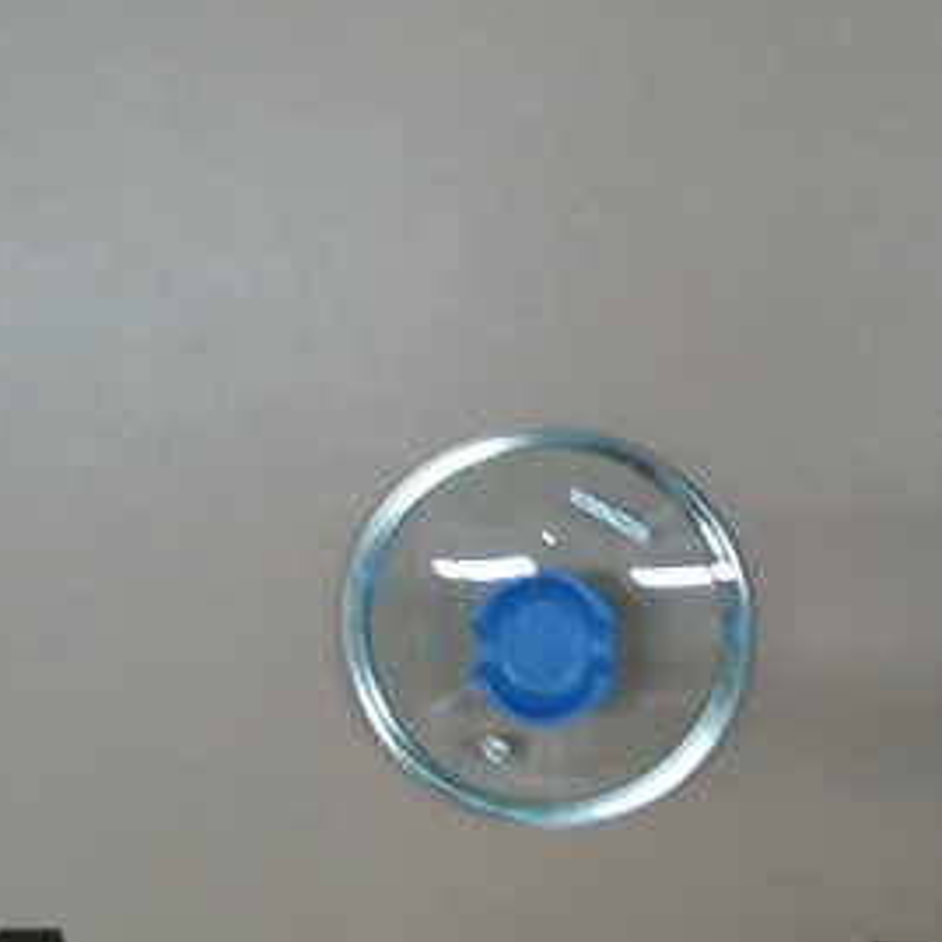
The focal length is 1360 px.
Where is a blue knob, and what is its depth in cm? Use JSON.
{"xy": [548, 660], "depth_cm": 53.0}
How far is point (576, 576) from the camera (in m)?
0.583
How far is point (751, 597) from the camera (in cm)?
58.1
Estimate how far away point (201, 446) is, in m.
0.584
